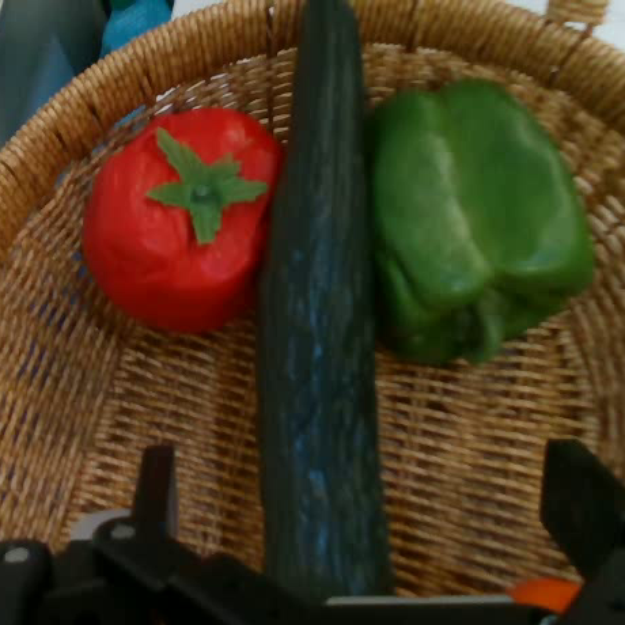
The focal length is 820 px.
For my lab report, what is the width of the green pepper seen at (472, 238)?
a) 63 centimeters
b) 29 centimeters
c) 13 centimeters
d) 6 centimeters

d

How far does the long dark cucumber seen at (318, 353) lie from the point of view of this shot?
a) 76 centimeters
b) 41 centimeters
c) 23 centimeters
d) 12 centimeters

c

How much does the green pepper seen at (472, 238) measure along its longest side?
a) 24 centimeters
b) 15 centimeters
c) 9 centimeters
d) 39 centimeters

c

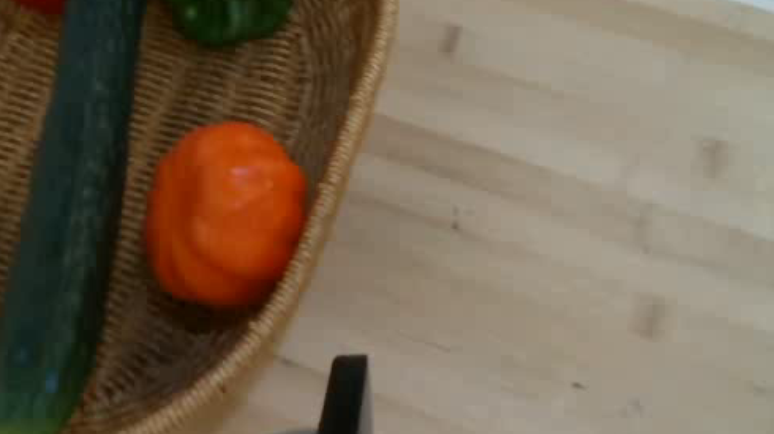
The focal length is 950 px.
How far does the basket seen at (368, 41) lie from the point of view of this shot?
a) 169 centimeters
b) 24 centimeters
c) 88 centimeters
d) 46 centimeters

d

